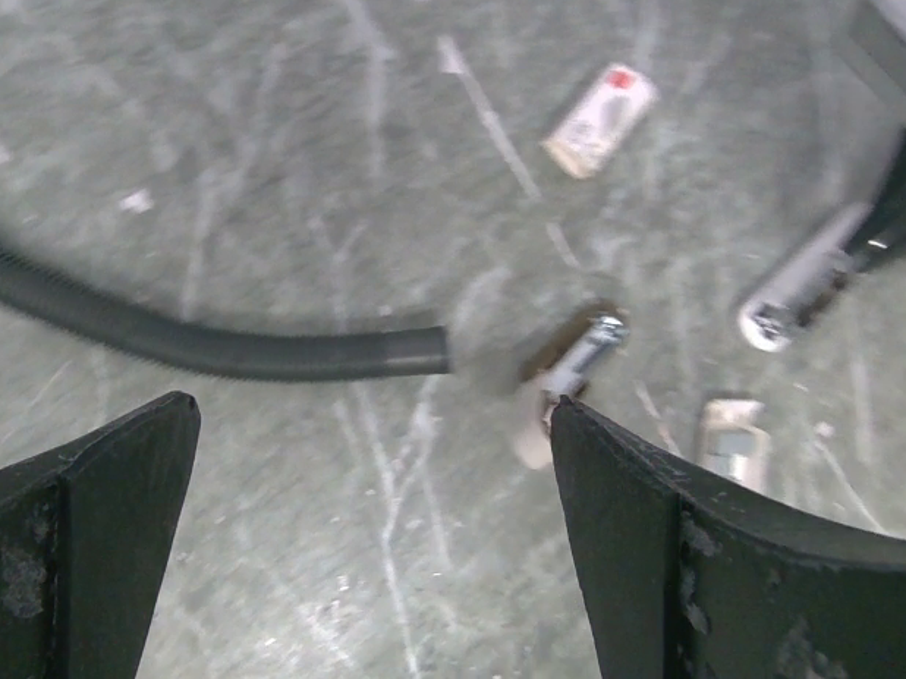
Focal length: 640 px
| measured depth of the small white staple box at (620, 96) | 0.322 metres. |
| the small white staple box at (620, 96) length | 0.060 metres. |
| the small white staple box at (620, 96) grasp width | 0.029 metres. |
